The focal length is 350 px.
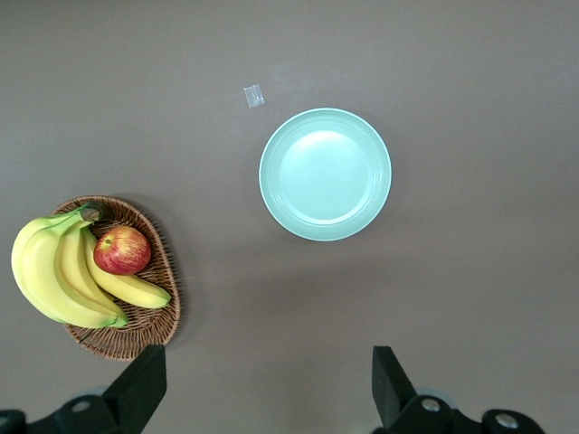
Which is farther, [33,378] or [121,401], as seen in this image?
[33,378]

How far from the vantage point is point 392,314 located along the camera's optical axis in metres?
0.579

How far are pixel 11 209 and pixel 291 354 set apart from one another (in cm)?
51.9

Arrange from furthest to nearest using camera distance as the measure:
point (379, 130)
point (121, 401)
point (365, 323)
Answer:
1. point (365, 323)
2. point (379, 130)
3. point (121, 401)

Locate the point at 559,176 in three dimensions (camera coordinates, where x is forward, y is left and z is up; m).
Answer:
(0.536, -0.412, 0.068)

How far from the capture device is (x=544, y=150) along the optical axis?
0.530 meters

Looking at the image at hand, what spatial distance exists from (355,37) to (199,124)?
0.866 feet

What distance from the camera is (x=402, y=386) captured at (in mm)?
116

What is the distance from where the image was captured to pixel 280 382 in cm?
60.6

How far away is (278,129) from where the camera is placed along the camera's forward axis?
1.686 feet

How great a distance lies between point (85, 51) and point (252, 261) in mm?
406

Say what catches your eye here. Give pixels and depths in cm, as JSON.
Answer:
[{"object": "small pale scrap", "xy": [255, 95], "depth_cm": 52.4}]

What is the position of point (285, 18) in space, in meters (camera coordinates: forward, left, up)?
(0.503, 0.010, 0.293)

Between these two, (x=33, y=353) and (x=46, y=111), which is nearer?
(x=46, y=111)

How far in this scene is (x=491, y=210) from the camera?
1.800 feet

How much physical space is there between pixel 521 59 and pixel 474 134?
121mm

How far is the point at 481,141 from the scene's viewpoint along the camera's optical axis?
1.738 feet

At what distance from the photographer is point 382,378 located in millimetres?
134
